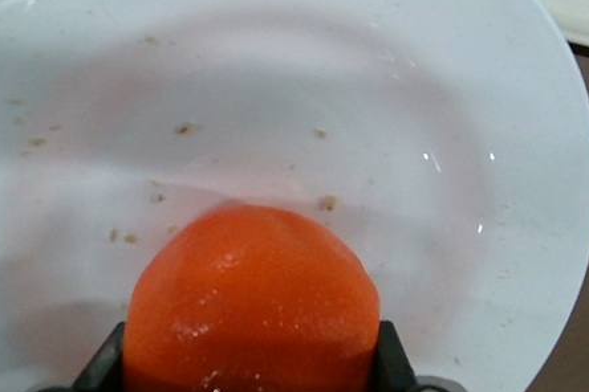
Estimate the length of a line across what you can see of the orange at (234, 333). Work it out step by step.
True size ≈ 6.2 cm
Endpoints: (125, 333), (377, 333)
Size in the image = 377 − 125 = 252 px
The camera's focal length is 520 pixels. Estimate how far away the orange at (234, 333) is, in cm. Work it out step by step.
Distance from the camera = focal length × true size ÷ size in the image = 520 × 6.2 ÷ 252 = 12.8 cm
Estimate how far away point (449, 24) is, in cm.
15.1
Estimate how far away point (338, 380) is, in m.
0.120
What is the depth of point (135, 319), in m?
0.124
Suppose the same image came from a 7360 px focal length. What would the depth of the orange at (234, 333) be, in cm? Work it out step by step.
Distance from the camera = focal length × true size ÷ size in the image = 7360 × 6.2 ÷ 252 = 181.1 cm
